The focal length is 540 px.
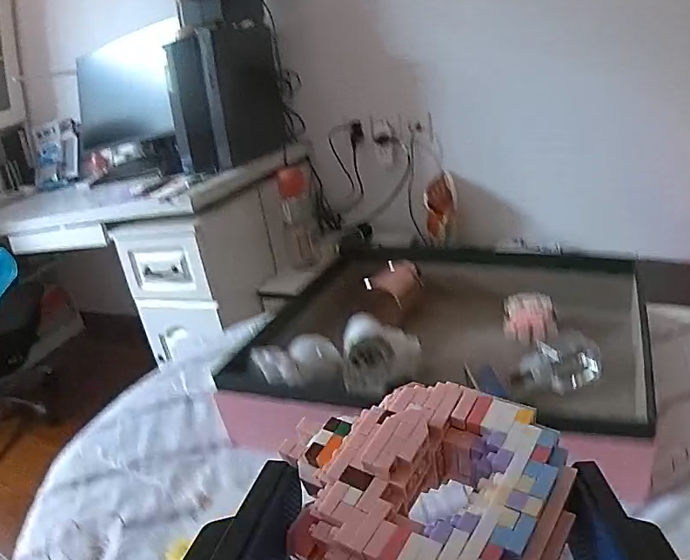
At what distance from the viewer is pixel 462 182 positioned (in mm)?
1386

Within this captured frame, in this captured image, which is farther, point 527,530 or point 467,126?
point 467,126

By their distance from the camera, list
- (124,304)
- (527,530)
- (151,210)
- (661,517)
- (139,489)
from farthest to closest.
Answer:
(124,304) → (151,210) → (139,489) → (661,517) → (527,530)

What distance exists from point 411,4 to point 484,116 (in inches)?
13.99

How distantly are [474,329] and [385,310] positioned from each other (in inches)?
3.08

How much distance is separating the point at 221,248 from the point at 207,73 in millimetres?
426

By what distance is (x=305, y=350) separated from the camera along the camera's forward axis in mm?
371

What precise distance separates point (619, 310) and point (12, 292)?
81.62 inches

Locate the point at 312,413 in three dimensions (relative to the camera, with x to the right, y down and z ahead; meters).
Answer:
(-0.020, 0.079, 0.314)

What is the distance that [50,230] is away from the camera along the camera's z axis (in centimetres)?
134.9

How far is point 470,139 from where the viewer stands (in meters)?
1.332

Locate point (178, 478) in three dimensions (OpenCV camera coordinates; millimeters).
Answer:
(-115, 129, 332)

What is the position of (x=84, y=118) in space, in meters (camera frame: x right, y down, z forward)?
(-0.917, -0.573, 1.661)

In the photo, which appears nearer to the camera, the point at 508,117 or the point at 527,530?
the point at 527,530

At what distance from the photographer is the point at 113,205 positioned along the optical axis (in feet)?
4.043

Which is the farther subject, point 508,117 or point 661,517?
point 508,117

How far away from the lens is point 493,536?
0.083 metres

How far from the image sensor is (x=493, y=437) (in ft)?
0.335

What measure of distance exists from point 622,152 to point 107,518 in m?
1.297

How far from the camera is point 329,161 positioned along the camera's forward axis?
1515 mm

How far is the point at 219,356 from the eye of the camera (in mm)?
476

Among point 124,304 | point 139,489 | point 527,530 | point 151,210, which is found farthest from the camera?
point 124,304

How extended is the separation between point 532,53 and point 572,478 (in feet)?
4.280
